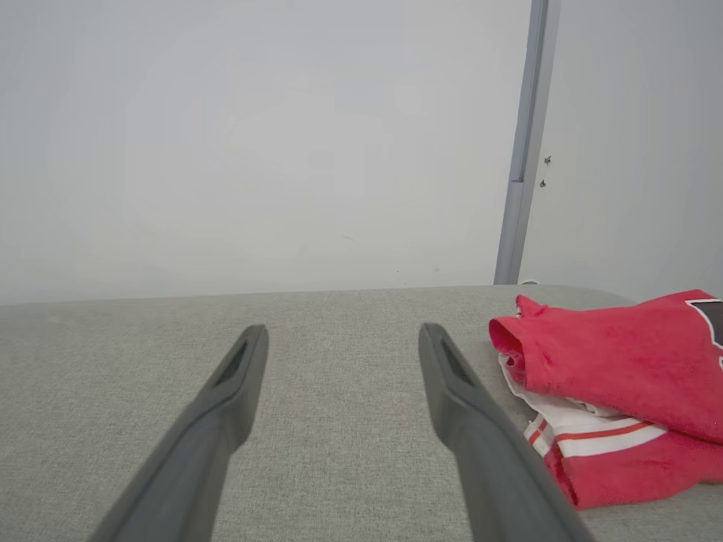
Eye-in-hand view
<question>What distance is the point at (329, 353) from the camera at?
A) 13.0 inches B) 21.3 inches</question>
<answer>A)</answer>
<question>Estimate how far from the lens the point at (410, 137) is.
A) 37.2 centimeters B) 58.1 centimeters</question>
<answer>B)</answer>
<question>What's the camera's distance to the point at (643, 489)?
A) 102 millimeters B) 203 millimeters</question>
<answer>B)</answer>
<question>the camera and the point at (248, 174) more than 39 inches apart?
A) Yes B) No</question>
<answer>B)</answer>
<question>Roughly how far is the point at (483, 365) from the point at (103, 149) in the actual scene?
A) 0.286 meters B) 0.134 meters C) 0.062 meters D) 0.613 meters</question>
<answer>D)</answer>
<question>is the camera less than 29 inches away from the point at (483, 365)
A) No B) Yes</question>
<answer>B)</answer>
